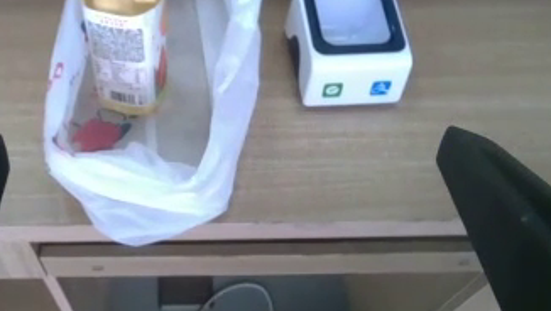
**Question:** distance from camera to pixel (x=130, y=105)?
**Answer:** 47.3 centimeters

**Question:** Which of pixel (x=87, y=249) and pixel (x=136, y=301) is at the front, depth-wise?
**Answer:** pixel (x=87, y=249)

**Question:** Distance of pixel (x=185, y=97) from the lens?
**Answer:** 50.7 centimeters

**Question:** How far apart, point to point, are pixel (x=136, y=301) and pixel (x=185, y=97)?
**Answer:** 68.8 centimeters

**Question:** how far away is pixel (x=489, y=119) from the camera in this shot
**Answer:** 55.9 centimeters

